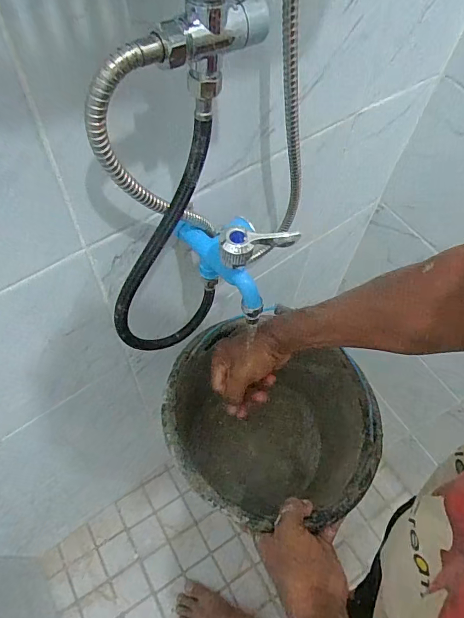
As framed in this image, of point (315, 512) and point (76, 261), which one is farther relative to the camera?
point (315, 512)

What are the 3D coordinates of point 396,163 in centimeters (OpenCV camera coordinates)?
(27.4, -24.2, 66.3)

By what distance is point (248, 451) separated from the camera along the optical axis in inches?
23.33

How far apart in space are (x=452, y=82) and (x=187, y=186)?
17.73 inches

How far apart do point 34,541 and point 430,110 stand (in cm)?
110.1

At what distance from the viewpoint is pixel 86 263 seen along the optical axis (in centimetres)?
38.1

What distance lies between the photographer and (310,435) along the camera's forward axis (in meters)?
0.61

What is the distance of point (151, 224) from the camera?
0.40 meters

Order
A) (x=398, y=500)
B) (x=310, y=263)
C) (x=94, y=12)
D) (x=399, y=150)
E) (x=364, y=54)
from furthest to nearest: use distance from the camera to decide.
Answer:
(x=398, y=500)
(x=310, y=263)
(x=399, y=150)
(x=364, y=54)
(x=94, y=12)

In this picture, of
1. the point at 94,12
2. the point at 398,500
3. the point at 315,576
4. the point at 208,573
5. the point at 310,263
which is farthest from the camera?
the point at 398,500

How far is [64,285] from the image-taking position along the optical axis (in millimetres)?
386

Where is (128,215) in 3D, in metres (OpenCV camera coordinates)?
(-0.098, -0.088, 0.376)

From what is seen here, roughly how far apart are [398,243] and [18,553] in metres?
0.98

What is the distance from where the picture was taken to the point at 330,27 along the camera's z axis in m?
0.37

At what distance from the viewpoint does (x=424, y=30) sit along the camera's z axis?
0.46 m

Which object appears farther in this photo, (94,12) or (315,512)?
(315,512)

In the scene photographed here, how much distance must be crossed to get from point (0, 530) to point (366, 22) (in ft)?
2.94

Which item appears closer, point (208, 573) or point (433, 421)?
point (433, 421)

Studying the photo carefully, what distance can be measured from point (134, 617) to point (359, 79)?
42.46 inches

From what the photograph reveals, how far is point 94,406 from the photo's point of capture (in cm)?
60.2

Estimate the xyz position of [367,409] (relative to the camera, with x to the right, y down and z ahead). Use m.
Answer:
(0.173, 0.129, 0.508)

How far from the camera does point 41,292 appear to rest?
373mm

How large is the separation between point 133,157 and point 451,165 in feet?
1.66
